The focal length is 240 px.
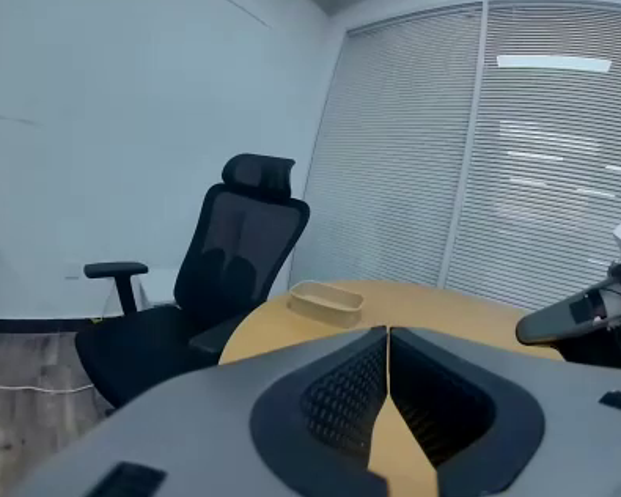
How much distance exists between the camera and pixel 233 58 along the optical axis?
1.416 m

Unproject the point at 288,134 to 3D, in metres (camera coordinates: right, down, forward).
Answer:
(-0.207, -0.875, 1.776)

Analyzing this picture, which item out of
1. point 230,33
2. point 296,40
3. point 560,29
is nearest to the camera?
point 560,29

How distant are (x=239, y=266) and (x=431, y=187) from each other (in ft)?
3.299

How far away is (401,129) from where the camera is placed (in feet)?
4.056

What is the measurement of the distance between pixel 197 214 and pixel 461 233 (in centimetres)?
159.3

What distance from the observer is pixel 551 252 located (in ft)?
2.248

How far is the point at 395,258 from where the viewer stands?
1287mm

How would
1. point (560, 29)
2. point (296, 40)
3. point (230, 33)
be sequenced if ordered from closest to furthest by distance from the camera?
point (560, 29) → point (230, 33) → point (296, 40)

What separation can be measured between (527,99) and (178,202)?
207.2 cm

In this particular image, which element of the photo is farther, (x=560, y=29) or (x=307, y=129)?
(x=307, y=129)

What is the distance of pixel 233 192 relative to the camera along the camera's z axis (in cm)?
112.0

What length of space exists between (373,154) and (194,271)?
117.7cm

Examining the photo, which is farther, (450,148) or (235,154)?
(235,154)

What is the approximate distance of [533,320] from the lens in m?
0.153

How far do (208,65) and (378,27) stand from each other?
4.267ft

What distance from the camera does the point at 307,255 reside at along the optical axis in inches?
72.47

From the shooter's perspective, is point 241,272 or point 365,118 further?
point 365,118

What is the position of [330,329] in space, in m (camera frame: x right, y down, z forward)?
(0.040, 0.181, 0.531)

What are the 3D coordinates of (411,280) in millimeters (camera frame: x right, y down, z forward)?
(536, 189, 1216)

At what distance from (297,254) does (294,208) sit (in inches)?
37.56

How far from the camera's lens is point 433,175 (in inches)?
43.39

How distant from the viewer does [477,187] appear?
0.925 m
